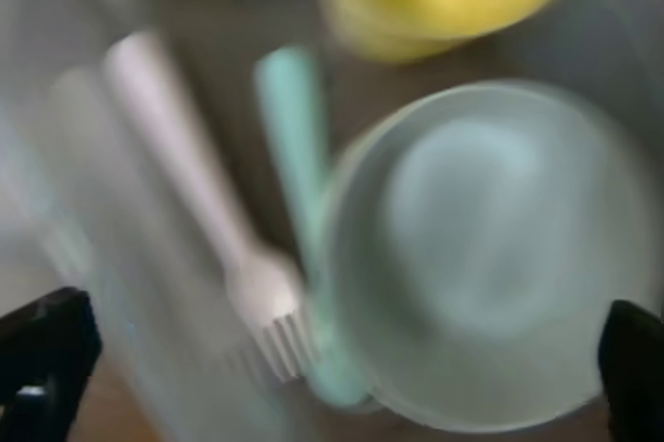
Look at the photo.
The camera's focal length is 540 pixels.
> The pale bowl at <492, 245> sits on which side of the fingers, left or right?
right
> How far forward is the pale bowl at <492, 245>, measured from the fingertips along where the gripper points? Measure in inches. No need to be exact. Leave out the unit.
4
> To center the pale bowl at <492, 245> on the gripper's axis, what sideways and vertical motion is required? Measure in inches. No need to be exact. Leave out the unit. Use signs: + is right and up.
(2, -2)
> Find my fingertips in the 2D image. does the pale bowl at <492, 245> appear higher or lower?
higher
